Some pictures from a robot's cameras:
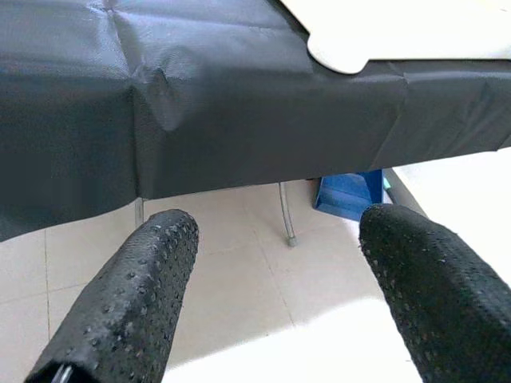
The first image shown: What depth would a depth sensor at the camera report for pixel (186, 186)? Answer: Around 31.0 centimetres
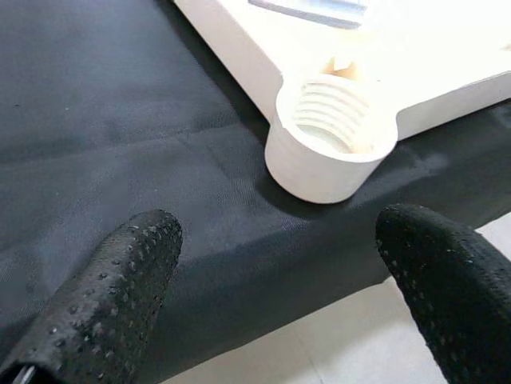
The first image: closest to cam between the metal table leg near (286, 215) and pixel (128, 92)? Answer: Pixel (128, 92)
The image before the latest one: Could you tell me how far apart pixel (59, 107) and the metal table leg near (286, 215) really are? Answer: Around 81.1 centimetres
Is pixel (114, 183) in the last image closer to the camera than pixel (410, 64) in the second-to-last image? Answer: Yes
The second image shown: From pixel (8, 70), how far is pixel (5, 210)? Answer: Around 10.0 centimetres
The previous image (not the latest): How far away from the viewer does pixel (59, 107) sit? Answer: Around 21.4 centimetres
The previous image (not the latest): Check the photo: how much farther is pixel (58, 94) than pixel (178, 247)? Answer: Around 12.6 centimetres
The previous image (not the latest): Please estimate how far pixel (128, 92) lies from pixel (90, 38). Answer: Around 5.0 centimetres
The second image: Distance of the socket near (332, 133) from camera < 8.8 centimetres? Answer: No
